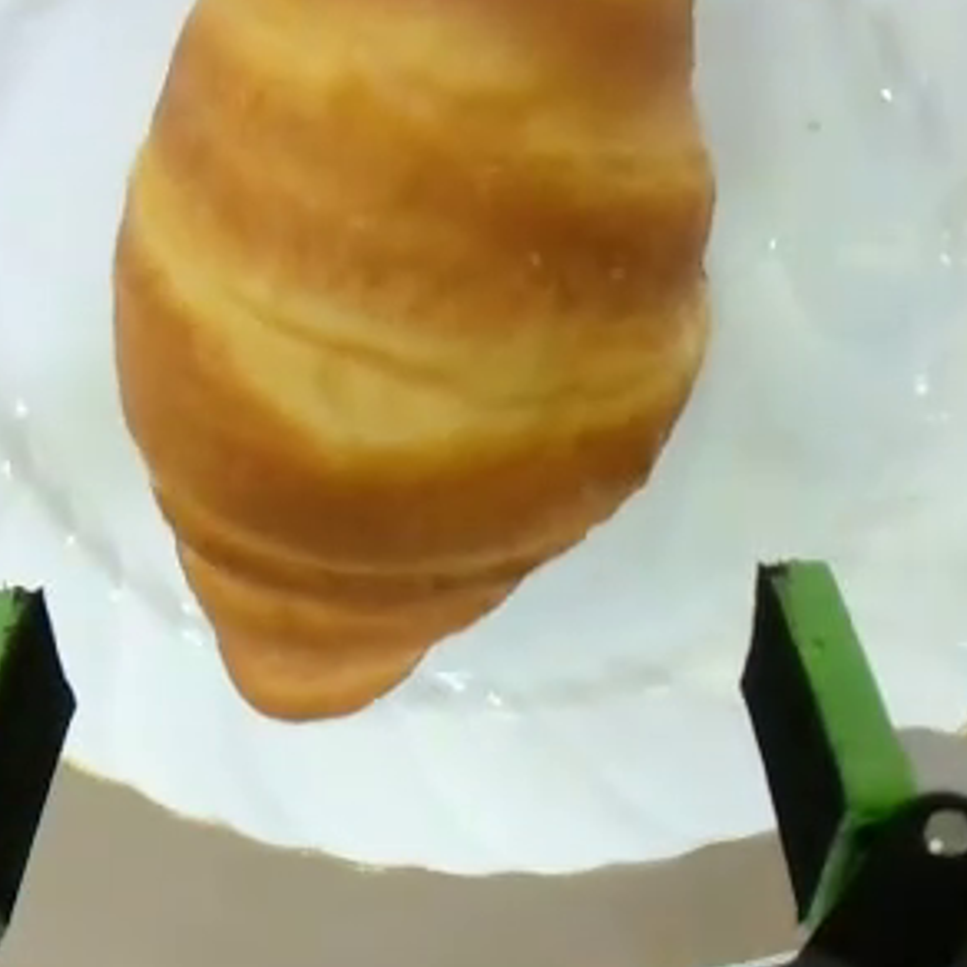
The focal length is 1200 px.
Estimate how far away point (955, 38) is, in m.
0.127
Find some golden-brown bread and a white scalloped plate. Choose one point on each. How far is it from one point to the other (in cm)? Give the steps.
Golden-brown bread: at (422, 197), depth ~ 11.1 cm
White scalloped plate: at (958, 97), depth ~ 13.1 cm
Gap in the image plane ~ 6.8 cm
Depth gap = 13.1 - 11.1 = 2.0 cm
Distance = sqrt(gap in the image plane**2 + depth gap**2) = sqrt(6.8**2 + 2.0**2) = 7.1 cm
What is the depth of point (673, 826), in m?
0.201
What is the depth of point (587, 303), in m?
0.117
